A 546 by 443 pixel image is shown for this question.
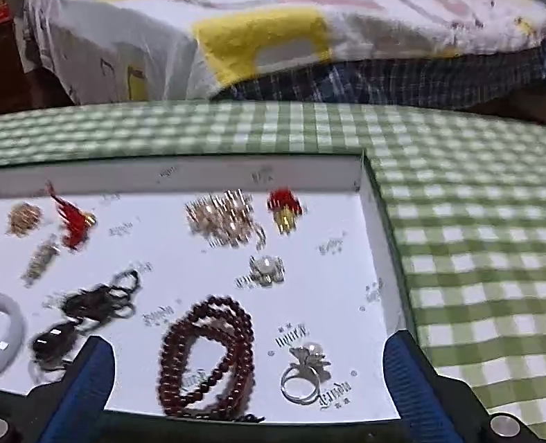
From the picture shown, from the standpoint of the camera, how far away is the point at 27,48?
1.983 m

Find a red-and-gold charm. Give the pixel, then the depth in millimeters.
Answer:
[284,205], 307 millimeters

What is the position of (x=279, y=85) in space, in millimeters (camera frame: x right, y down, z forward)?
(11, -199, 600)

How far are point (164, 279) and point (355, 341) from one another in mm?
123

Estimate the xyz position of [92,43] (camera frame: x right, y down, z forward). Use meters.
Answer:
(-0.420, -0.425, 0.875)

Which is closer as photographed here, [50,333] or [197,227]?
[50,333]

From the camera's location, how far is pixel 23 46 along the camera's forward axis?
6.385 feet

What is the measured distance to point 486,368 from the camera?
0.202 metres

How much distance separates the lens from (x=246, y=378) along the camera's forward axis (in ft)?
0.629

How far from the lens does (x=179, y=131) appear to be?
46.1 centimetres

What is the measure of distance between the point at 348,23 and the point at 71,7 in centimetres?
89.3

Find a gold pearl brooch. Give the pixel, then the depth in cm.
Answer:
(224, 215), 30.3 cm

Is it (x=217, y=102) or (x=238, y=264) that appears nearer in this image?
(x=238, y=264)

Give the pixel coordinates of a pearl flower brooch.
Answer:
(267, 267)

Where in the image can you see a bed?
[300, 25]

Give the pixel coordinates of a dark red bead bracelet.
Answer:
(210, 357)

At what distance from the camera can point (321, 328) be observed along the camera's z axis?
228 mm

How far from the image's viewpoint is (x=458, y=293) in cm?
24.6

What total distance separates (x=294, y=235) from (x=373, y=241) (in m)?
0.054

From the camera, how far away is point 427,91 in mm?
827

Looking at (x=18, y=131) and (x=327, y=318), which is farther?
(x=18, y=131)

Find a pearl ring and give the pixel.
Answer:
(307,371)

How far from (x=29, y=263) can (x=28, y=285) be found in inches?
0.95
